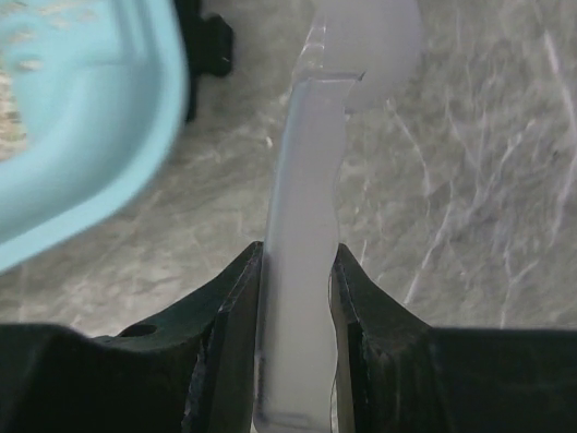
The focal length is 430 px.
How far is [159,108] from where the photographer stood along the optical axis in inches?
8.07

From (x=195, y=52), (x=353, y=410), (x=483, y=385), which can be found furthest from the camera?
(x=195, y=52)

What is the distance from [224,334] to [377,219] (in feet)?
0.812

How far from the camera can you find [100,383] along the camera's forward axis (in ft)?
0.144

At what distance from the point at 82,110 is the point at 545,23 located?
321mm

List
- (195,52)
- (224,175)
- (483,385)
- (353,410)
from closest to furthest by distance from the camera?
(483,385) < (353,410) < (195,52) < (224,175)

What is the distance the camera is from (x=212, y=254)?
0.313 meters

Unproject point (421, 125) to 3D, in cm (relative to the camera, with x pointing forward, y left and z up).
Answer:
(30.8, -9.8, 6.7)

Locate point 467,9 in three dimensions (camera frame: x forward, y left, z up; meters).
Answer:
(0.301, -0.131, 0.152)

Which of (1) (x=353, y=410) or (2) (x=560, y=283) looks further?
(2) (x=560, y=283)

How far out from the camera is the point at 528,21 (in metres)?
0.303

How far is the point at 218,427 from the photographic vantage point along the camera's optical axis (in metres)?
0.079

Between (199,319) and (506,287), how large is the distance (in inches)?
11.97

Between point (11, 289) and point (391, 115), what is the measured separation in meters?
0.295

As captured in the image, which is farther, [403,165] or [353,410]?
[403,165]

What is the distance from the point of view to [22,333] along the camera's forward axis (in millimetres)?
36

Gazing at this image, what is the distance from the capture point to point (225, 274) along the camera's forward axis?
0.115 m

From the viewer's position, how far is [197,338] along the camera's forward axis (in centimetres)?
7.2

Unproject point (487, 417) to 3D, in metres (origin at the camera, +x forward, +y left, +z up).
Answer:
(0.030, -0.014, -0.014)

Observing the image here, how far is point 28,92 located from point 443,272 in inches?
11.16

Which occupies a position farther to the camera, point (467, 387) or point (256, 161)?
point (256, 161)

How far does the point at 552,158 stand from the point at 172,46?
28.2 centimetres

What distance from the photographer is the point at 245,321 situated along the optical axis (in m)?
0.103
